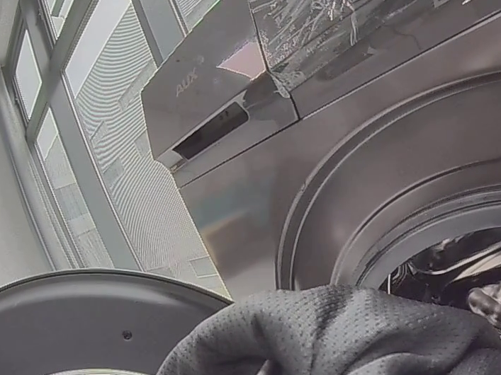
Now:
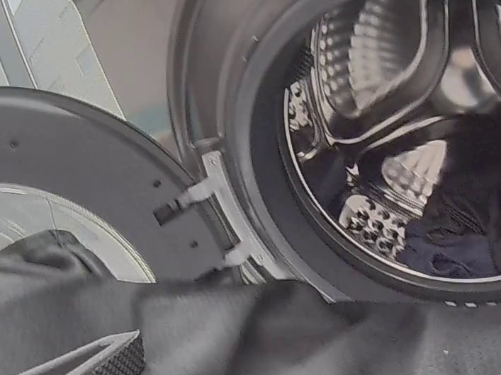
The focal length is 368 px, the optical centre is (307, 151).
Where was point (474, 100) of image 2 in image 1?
out of view
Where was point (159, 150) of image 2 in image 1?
hidden
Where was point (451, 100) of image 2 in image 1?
out of view
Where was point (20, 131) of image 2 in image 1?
[131, 323]
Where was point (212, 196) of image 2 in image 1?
hidden
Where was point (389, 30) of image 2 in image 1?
hidden
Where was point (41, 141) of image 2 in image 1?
[153, 332]
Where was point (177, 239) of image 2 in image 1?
out of view
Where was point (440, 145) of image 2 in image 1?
out of view
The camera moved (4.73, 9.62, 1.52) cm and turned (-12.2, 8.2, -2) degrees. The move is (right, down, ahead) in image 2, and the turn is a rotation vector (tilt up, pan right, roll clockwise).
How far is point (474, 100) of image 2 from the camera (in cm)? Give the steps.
In image 1: out of view, so can't triangulate
Depth: about 46.5 cm
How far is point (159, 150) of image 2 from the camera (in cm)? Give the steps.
In image 1: hidden, so can't triangulate
Depth: about 32.4 cm
